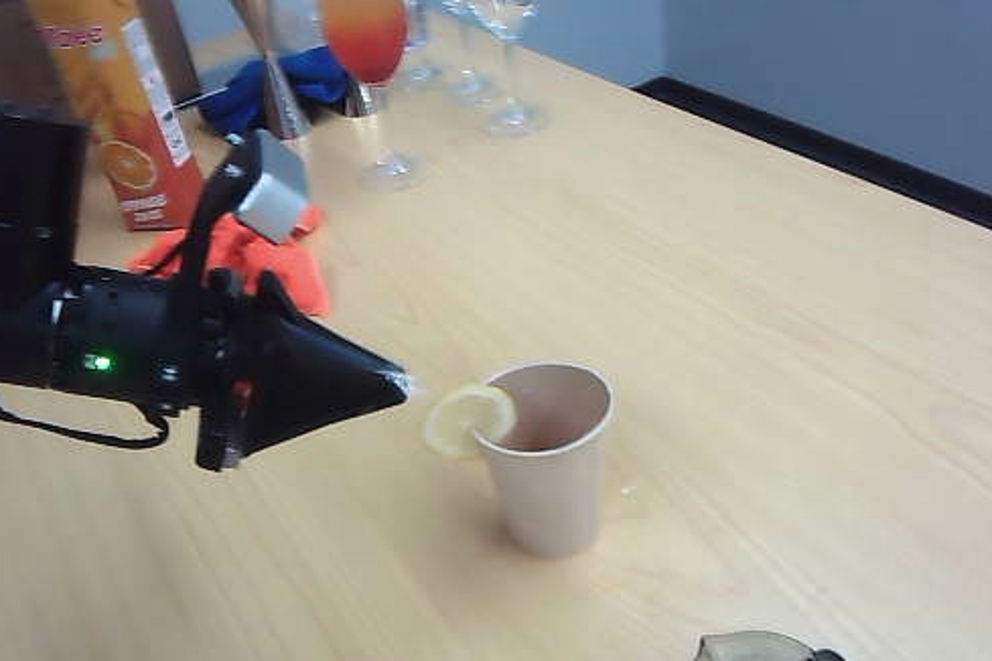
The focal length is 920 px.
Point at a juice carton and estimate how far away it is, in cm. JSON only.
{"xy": [100, 61], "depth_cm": 76.2}
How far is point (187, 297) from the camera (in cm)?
37.0
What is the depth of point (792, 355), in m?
0.615
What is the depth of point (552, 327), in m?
0.683
